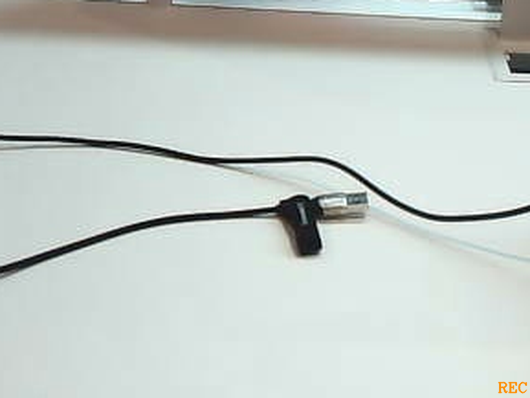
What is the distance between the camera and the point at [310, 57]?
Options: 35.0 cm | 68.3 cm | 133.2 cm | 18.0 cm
68.3 cm
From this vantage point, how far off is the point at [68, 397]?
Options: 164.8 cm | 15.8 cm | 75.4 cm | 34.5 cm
34.5 cm
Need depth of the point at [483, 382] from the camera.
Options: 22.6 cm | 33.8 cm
33.8 cm
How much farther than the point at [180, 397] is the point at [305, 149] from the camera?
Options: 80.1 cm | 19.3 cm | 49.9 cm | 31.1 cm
19.3 cm
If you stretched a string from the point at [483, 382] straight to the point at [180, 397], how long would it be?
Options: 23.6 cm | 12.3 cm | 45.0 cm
12.3 cm
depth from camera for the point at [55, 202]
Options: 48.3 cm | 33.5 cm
48.3 cm
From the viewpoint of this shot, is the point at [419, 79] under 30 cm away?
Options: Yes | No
No
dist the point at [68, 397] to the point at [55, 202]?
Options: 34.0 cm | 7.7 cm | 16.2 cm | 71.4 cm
16.2 cm
